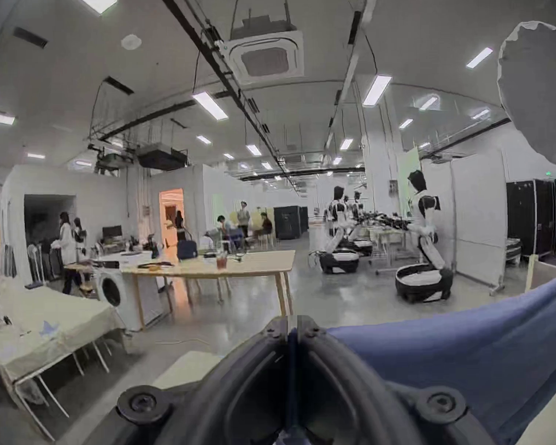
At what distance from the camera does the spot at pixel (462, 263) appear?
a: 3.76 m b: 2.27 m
b
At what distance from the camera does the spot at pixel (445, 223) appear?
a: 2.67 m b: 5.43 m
a
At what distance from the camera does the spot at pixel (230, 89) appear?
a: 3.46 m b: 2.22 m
a
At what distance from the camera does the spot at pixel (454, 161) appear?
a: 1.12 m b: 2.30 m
b
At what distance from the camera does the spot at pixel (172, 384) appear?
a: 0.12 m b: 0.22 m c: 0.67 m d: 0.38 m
c
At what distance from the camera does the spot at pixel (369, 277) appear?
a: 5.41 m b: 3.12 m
b
